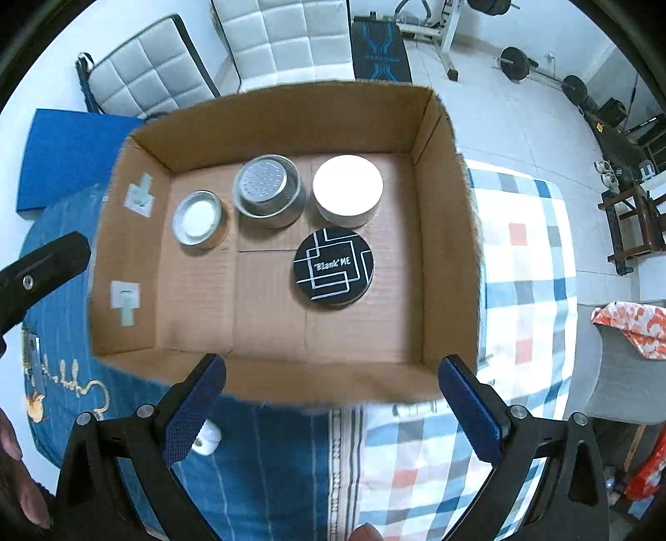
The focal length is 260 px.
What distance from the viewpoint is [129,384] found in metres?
0.273

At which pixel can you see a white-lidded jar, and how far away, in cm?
(348, 189), 23.3 cm

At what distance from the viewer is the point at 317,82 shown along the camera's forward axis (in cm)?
17.1

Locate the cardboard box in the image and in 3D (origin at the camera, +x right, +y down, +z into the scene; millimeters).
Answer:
(446, 232), at (96, -43, 199)

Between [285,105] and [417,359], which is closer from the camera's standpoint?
[285,105]

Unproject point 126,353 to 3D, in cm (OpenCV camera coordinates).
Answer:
(-23.6, 8.0, 21.7)

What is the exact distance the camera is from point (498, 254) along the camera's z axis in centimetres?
26.5

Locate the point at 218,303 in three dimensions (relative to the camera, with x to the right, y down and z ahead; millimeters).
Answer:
(-129, 23, 272)

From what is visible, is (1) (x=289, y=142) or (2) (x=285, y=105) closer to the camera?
(2) (x=285, y=105)

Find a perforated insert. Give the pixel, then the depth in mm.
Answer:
(267, 191), 226 mm

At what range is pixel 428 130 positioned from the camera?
0.201m

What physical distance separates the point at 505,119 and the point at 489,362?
5.282 ft

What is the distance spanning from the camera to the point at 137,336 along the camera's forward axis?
9.44 inches

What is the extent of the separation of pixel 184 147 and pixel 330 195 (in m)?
0.193

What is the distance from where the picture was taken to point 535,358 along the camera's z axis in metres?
0.248

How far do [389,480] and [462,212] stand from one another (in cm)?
31.0

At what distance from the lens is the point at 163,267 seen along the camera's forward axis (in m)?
0.281

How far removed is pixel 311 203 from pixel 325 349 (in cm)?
15.9

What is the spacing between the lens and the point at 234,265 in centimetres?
27.5

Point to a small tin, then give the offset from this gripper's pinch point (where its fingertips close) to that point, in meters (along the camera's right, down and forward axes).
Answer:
(199, 217), offset (-0.152, -0.112, 0.129)
